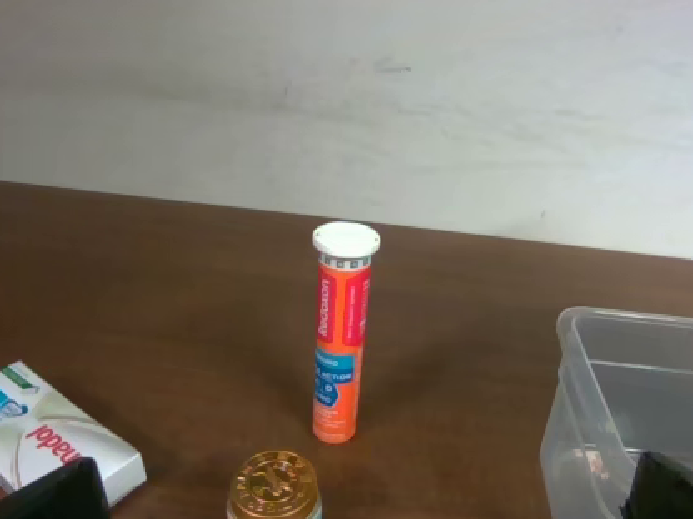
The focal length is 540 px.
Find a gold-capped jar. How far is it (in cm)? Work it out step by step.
Location: (274, 499)
Edge pixels: (227, 515), (320, 515)
Size in the image = 320 − 227 = 93 px
Actual size ≈ 4.1 cm
Depth = focal length × actual size / size in the image = 540 × 4.1 / 93 = 23.8 cm
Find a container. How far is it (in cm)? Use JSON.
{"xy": [344, 240], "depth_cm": 27.7}
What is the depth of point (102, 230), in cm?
56.5
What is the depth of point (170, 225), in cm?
58.6
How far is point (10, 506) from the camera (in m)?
0.07
